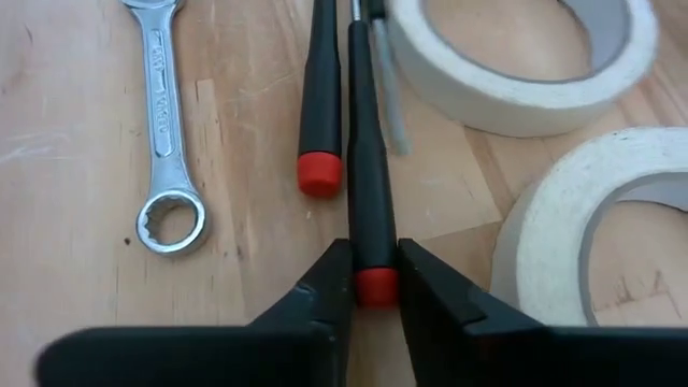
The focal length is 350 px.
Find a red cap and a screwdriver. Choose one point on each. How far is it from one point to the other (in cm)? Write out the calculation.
Red cap: at (318, 167), depth ~ 9.4 cm
Screwdriver: at (371, 211), depth ~ 9.2 cm
Offset in the image plane ~ 1.8 cm
Depth offset = 9.4 - 9.2 = 0.2 cm
Straight-line distance = sqrt(offset in the image plane**2 + depth offset**2) = sqrt(1.8**2 + 0.2**2) = 1.8 cm
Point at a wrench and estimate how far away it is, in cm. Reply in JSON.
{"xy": [173, 192], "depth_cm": 9.4}
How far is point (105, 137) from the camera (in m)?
0.100
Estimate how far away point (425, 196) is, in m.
0.100
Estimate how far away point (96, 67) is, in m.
0.107
